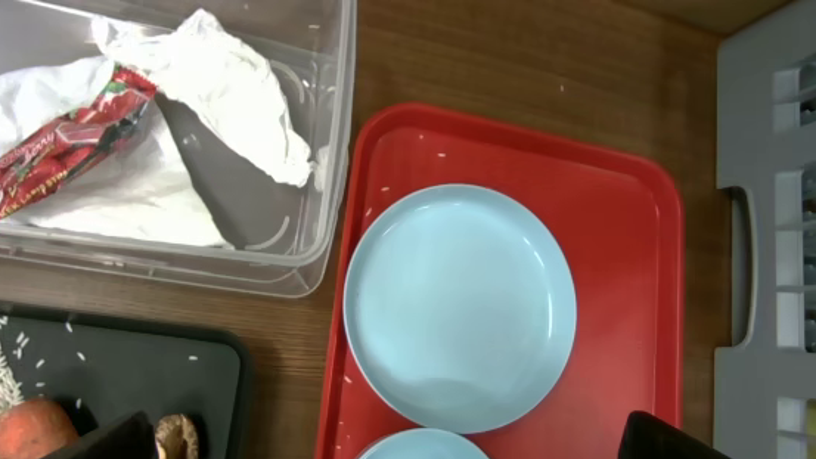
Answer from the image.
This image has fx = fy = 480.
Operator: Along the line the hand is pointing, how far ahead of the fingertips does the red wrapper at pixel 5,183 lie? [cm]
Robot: 19.9
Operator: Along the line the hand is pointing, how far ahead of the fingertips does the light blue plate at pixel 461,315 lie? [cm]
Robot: 24.8
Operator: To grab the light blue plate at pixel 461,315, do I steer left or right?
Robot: right
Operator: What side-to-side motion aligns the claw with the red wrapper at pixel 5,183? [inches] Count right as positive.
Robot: -8.9
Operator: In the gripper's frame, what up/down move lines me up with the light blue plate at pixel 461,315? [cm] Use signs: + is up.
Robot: -12.5
